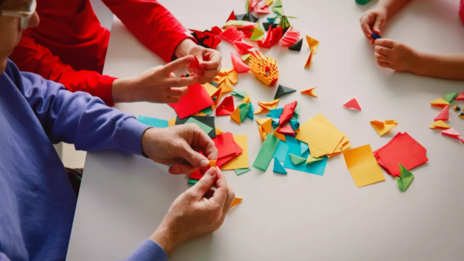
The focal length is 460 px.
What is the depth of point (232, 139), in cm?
105.2
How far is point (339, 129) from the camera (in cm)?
107.3
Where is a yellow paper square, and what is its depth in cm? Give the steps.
Pixel: (363, 165)
Edge pixels: (351, 148), (374, 182)
Size in the image = √((374 - 351)² + (182 - 148)²) = 41 px
Actual size ≈ 9.0 cm
Depth = focal length × actual size / size in the image = 460 × 9.0 / 41 = 101.0 cm
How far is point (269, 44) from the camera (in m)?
1.228
